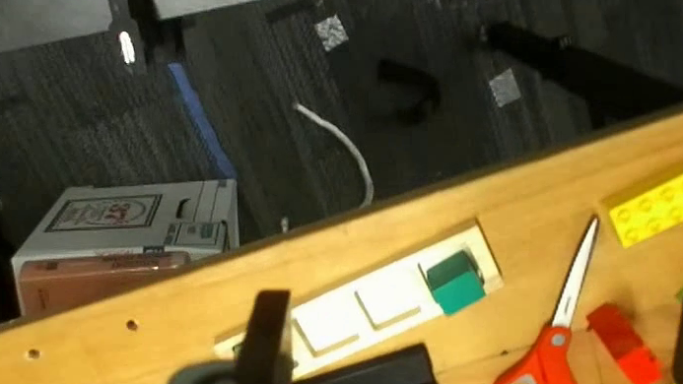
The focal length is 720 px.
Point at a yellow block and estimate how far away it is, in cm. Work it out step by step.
Location: (661, 201)
Edge pixels: (645, 178), (669, 227)
Size in pixels = sqrt((669 - 645)^2 + (227 - 178)^2) = 55 px
Actual size: about 3.8 cm
Depth = focal length * actual size / size in pixels = 720 * 3.8 / 55 = 49.7 cm
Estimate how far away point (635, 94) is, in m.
0.79
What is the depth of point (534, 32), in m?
1.24
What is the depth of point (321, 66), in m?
1.36
